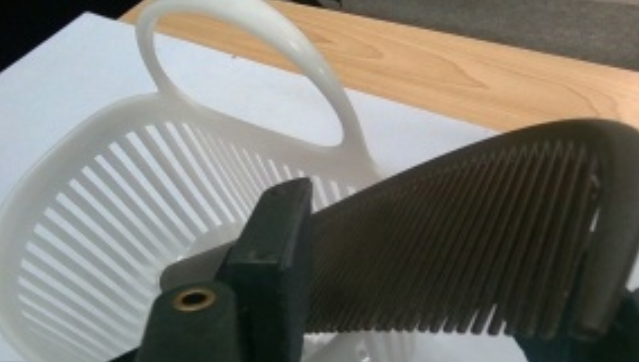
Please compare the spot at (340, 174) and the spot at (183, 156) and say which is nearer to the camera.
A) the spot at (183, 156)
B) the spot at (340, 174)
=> B)
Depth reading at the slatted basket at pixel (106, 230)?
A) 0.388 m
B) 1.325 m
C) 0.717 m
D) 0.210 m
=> D)
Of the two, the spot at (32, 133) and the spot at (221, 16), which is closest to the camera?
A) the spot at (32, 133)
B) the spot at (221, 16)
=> B)
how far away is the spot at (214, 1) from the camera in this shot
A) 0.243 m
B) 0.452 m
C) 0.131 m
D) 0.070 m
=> C)
